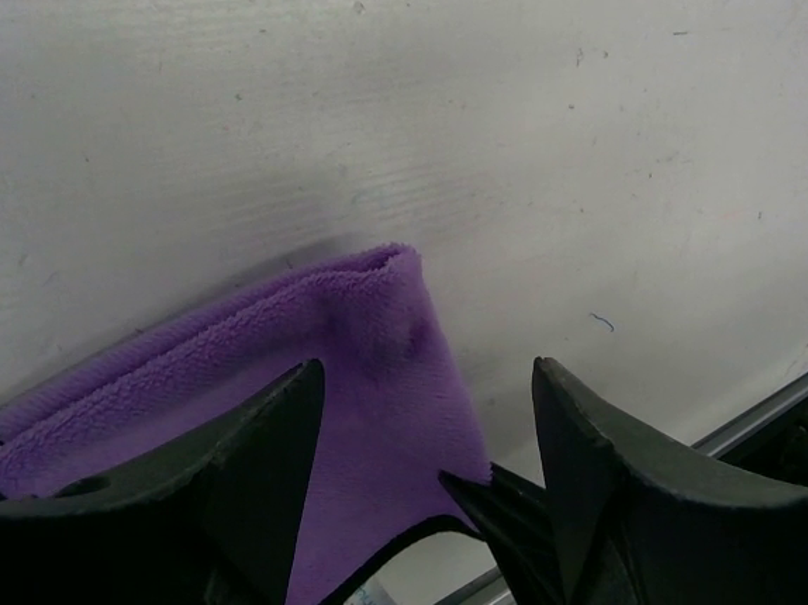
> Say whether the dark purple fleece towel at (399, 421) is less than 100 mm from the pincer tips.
yes
